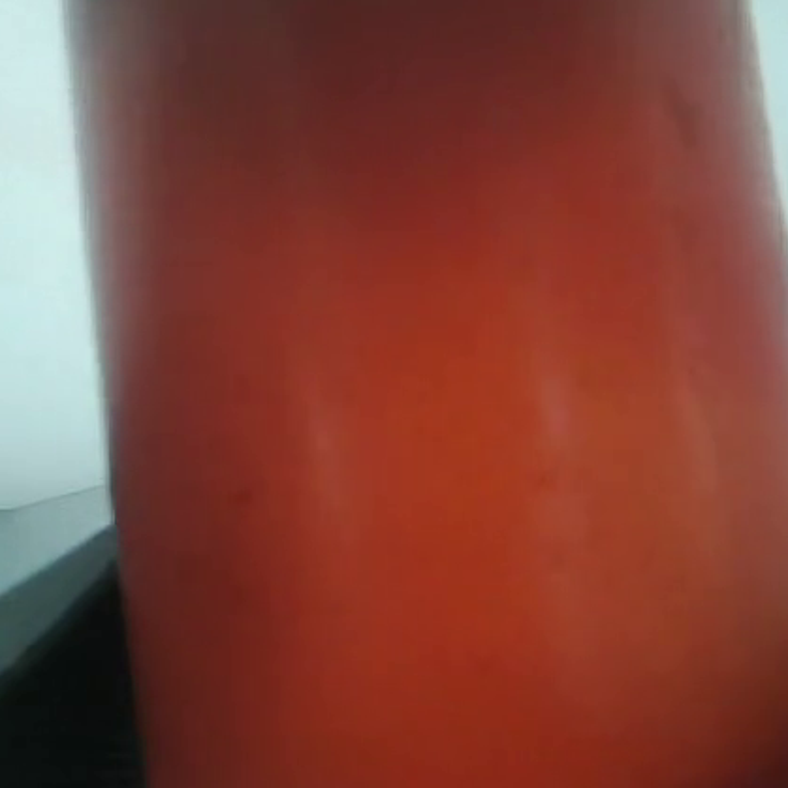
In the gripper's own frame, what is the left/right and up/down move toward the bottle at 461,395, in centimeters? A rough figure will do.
Centering the claw on the bottle at 461,395 means moving it 0 cm to the left and 4 cm up.
